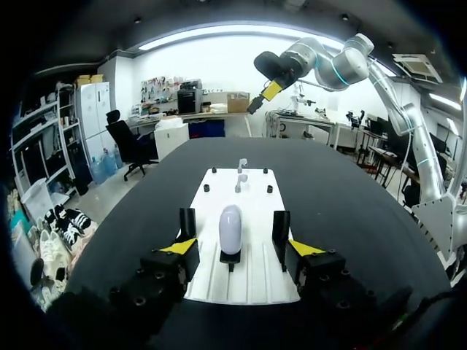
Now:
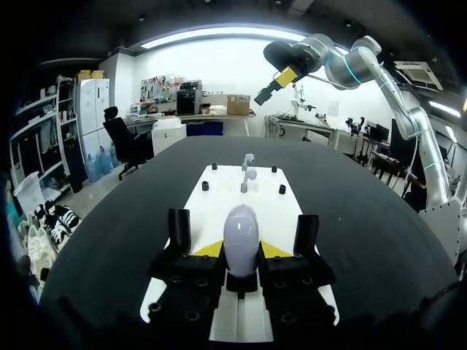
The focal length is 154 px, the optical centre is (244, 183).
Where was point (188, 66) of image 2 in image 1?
[187, 66]
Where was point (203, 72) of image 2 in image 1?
[202, 71]
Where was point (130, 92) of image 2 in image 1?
[130, 93]
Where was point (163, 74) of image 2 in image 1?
[162, 74]
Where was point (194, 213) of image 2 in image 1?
[198, 211]
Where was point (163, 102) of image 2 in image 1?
[163, 102]
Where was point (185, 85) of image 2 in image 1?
[185, 85]
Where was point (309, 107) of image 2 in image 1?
[309, 102]
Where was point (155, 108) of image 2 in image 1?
[156, 108]
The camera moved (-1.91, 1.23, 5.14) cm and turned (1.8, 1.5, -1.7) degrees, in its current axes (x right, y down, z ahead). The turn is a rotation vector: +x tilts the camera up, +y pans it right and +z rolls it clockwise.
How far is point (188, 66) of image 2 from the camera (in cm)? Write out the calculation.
In image 1: (187, 66)
Lens distortion: too large to triangulate
Depth by eye ≈ 228.1 cm
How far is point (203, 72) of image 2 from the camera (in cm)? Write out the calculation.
In image 1: (202, 71)
Lens distortion: too large to triangulate
Depth by eye ≈ 235.4 cm
